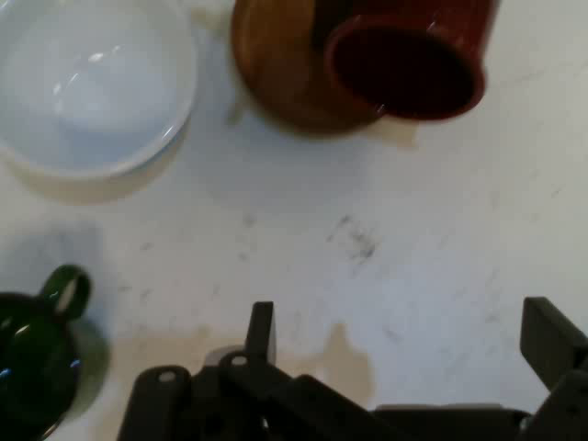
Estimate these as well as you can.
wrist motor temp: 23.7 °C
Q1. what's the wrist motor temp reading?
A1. The wrist motor is at 23.7 °C.

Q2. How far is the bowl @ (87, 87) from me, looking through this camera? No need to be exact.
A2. That's 416 millimetres.

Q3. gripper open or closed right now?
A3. It's open.

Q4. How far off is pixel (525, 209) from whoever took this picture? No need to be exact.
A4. Its depth is about 410 millimetres.

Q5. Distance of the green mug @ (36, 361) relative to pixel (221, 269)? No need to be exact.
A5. It's about 139 millimetres.

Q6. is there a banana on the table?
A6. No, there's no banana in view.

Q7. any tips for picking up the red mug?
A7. It looks to be on its side, so grip it gently and watch that it doesn't roll.

